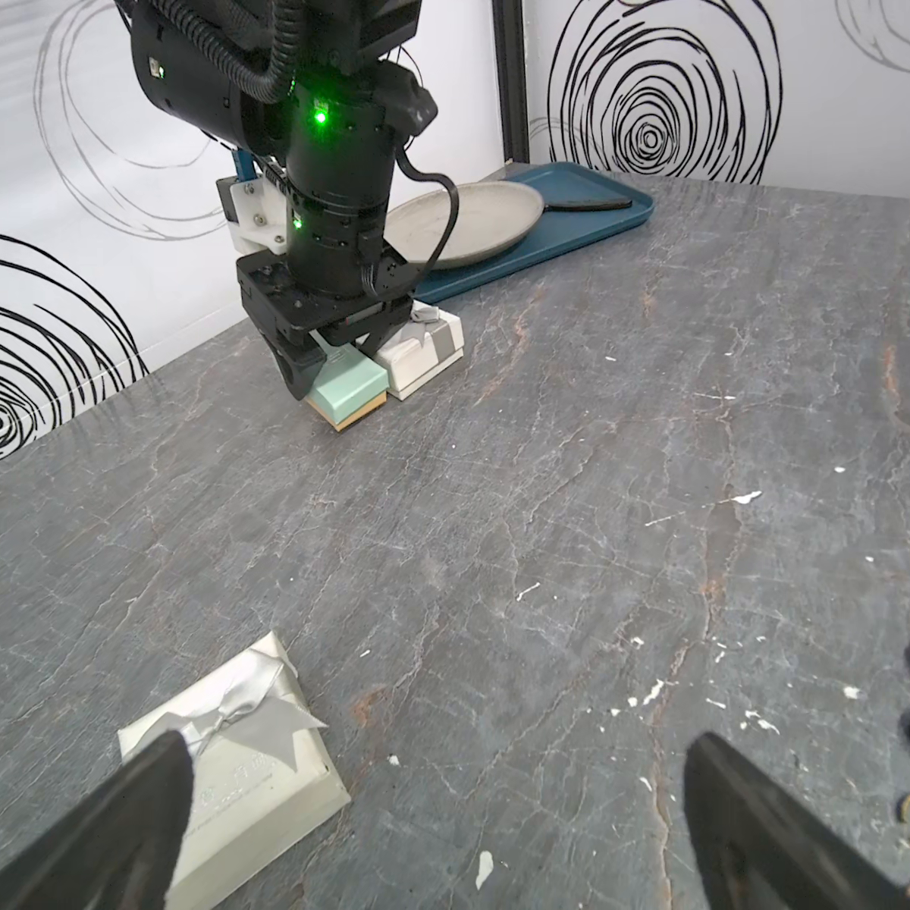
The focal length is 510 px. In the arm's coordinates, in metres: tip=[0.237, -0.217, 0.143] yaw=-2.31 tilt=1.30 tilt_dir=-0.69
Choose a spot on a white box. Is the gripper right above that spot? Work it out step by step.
White box: pixel (424, 358)
Going straight down, the gripper lands at: (511, 898)
Error right in the image: about -0.036 m
Error up in the image: about 0.317 m
Image right, in the arm's axes = (cos(yaw), sin(yaw)) = (cos(-2.31), sin(-2.31)) = (-0.674, -0.739)
Image up, in the arm's axes = (-sin(yaw), cos(yaw)) = (0.739, -0.674)
Move = error right * image right + error up * image up = -0.036 * (-0.674, -0.739) + 0.317 * (0.739, -0.674) = (0.259, -0.187) m
New position = tip + move = (0.237, -0.217) + (0.259, -0.187) = (0.496, -0.404) m
Length of the move = sqrt(0.259^2 + (-0.187)^2) = 0.319 m
Lined up (within 0.02 m)? 0.319 >= 0.02, so no
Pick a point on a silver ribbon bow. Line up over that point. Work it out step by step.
Silver ribbon bow: pixel (273, 724)
Going straight down, the gripper lands at: (511, 898)
Error right in the image: about -0.090 m
Error up in the image: about 0.049 m
Image right, in the arm's axes = (cos(yaw), sin(yaw)) = (cos(-2.31), sin(-2.31)) = (-0.674, -0.739)
Image up, in the arm's axes = (-sin(yaw), cos(yaw)) = (0.739, -0.674)
Move = error right * image right + error up * image up = -0.090 * (-0.674, -0.739) + 0.049 * (0.739, -0.674) = (0.097, 0.033) m
New position = tip + move = (0.237, -0.217) + (0.097, 0.033) = (0.334, -0.184) m
Length of the move = sqrt(0.097^2 + 0.033^2) = 0.102 m
Lined up to begin with (within 0.02 m)? 0.102 >= 0.02, so no
